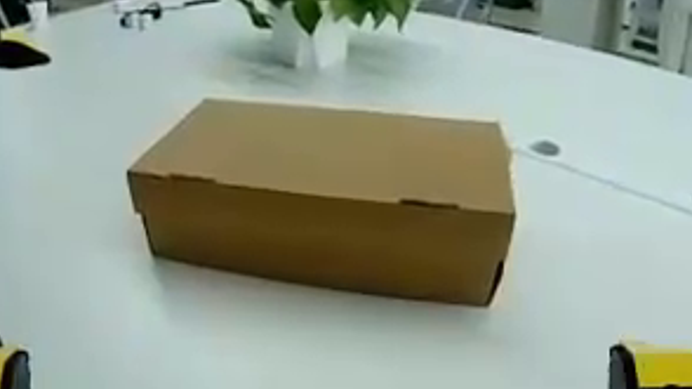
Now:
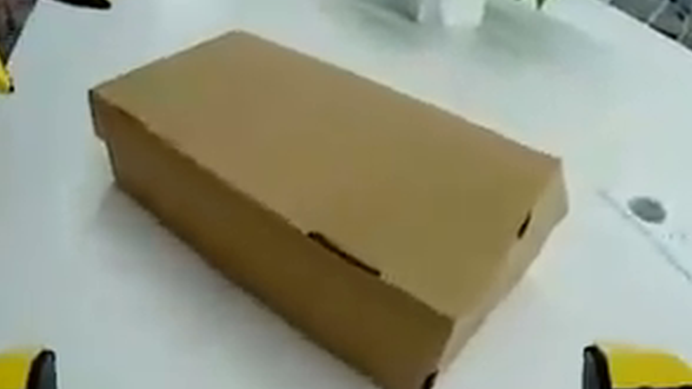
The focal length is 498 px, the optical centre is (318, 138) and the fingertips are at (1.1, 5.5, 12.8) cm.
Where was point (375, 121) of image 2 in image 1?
[372, 133]
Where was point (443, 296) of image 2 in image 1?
[500, 204]
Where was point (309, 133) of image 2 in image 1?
[336, 151]
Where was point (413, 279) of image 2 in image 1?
[474, 204]
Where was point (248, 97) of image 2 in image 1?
[269, 141]
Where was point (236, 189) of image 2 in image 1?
[323, 197]
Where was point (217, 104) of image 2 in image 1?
[246, 150]
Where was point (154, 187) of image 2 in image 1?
[212, 234]
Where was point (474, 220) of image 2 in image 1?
[479, 166]
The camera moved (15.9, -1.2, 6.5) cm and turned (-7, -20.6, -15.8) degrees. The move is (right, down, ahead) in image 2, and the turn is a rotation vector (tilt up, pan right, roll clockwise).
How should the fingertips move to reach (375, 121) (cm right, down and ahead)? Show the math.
Match in image 1: (372, 133)
Lens distortion: small
Without the rotation = (372, 133) rotated by (7, 20.6, 15.8) degrees = (577, 111)
Shift in x = 577 - 375 = 202 px
Pixels from centre = 577 - 318 = 259 px
Depth = (focal length * move right - pixels from centre * move ahead) / shift = (498 * 15.9 - 259 * 6.5) / 202 = (7918.2 - 1683.5) / 202 = 6234.7 / 202 = 30.9 cm
Right of the camera = (x - centre x) * depth / focal length = (375 - 318) * 30.9 / 498 = 3.5 cm
Down from the camera = (y - centre y) * depth / focal length = (121 - 138) * 30.9 / 498 = -1.1 cm
Offset = (right, down, depth) - fingertips = (3.5, -1.1, 30.9) - (1.1, 5.5, 12.8) = (2.4, -6.6, 18.1) cm
If I closed now, would that point be between the fingertips? no
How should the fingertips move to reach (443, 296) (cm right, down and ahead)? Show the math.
Match in image 1: (500, 204)
Lens distortion: small
Without the rotation = (500, 204) rotated by (7, 20.6, 15.8) degrees = (713, 235)
Shift in x = 713 - 443 = 270 px
Pixels from centre = 713 - 318 = 395 px
Depth = (focal length * move right - pixels from centre * move ahead) / shift = (498 * 15.9 - 395 * 6.5) / 270 = (7918.2 - 2567.5) / 270 = 5350.7 / 270 = 19.8 cm
Right of the camera: about 5.3 cm
Down from the camera: about 6.7 cm
Offset = (right, down, depth) - fingertips = (5.3, 6.7, 19.8) - (1.1, 5.5, 12.8) = (4.2, 1.2, 7.0) cm
If I closed now, would that point be between the fingertips? no
